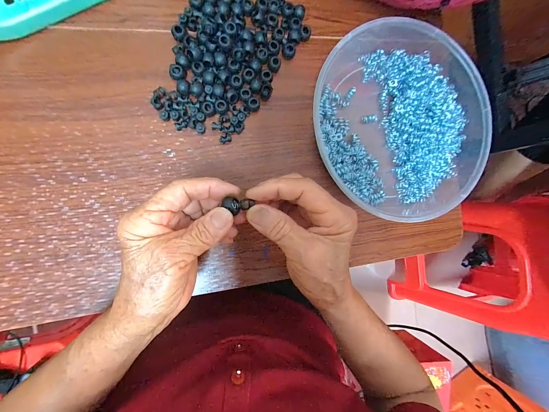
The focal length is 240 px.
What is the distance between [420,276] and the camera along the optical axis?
0.81 metres

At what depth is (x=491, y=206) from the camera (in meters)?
0.67

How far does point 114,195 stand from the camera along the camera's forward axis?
247 mm

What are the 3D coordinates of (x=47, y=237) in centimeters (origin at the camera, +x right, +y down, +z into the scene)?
(-22.2, 3.1, 23.5)

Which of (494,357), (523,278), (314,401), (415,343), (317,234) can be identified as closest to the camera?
(317,234)

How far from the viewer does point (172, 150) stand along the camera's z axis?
261mm

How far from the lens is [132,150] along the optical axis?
0.25 meters

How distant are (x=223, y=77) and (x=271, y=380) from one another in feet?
1.05

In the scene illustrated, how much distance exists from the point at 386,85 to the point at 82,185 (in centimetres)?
36.7

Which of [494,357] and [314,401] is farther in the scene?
[494,357]

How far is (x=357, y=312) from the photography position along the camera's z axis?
21.3cm

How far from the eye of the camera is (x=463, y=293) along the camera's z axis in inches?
42.39

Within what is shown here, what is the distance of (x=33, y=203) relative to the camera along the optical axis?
0.768 ft

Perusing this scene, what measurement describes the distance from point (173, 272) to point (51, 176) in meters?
0.18

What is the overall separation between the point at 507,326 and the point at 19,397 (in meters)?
0.99

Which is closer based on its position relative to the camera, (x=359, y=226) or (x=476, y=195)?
(x=359, y=226)

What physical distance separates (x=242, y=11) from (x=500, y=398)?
61.19 inches

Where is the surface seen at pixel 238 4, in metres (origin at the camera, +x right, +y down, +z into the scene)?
(-0.040, -0.225, 0.268)

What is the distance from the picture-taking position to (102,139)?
24.5cm

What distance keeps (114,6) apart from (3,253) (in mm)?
271

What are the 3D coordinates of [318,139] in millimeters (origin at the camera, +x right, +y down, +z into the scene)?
(46, -70, 252)

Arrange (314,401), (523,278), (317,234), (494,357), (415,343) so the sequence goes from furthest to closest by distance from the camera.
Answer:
1. (494,357)
2. (415,343)
3. (523,278)
4. (314,401)
5. (317,234)
